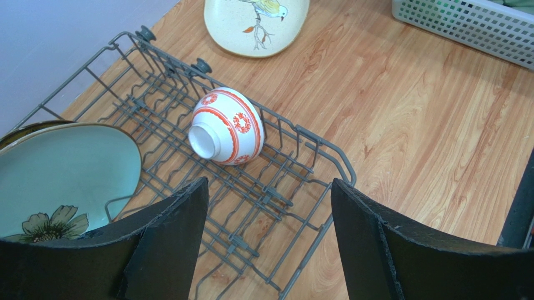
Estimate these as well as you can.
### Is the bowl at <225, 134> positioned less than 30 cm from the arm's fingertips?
Yes

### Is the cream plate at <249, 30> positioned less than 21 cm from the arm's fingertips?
No

